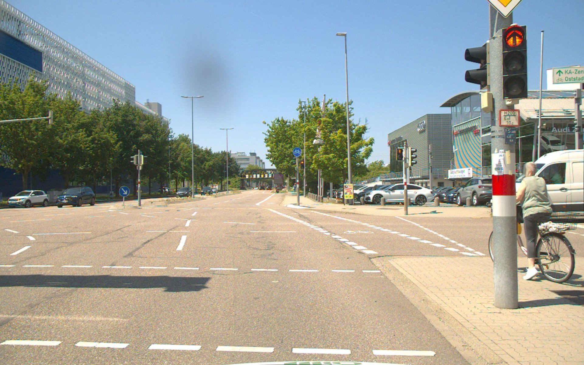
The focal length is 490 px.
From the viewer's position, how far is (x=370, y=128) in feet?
109

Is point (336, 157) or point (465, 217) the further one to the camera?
point (336, 157)

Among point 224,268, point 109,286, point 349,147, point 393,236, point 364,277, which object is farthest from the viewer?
point 349,147

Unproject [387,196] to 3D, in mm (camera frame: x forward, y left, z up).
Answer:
(32470, -6000, -1090)

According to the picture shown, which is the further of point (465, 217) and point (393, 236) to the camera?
point (465, 217)

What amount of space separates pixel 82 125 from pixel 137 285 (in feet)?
202

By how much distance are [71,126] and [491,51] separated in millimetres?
58490

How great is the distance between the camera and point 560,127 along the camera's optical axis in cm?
4176

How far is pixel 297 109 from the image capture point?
6616 cm

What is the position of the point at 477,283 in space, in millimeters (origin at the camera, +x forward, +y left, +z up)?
(7365, -2718, -1480)

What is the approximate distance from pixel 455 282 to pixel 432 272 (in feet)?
2.52

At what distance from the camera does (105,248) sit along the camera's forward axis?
11.1 meters

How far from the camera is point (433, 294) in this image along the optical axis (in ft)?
21.8

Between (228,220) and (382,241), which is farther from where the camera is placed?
(228,220)

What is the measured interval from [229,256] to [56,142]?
163 ft

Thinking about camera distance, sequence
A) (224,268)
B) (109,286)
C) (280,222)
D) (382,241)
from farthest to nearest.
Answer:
(280,222)
(382,241)
(224,268)
(109,286)

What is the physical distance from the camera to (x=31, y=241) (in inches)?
491

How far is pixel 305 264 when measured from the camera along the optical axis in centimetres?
912

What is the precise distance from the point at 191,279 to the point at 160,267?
1.18 metres

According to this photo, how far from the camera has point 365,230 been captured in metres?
15.0

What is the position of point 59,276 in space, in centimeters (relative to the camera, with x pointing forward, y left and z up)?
(773, 373, -146)

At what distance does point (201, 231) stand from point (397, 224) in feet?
22.1

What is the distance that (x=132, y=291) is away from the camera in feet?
22.0
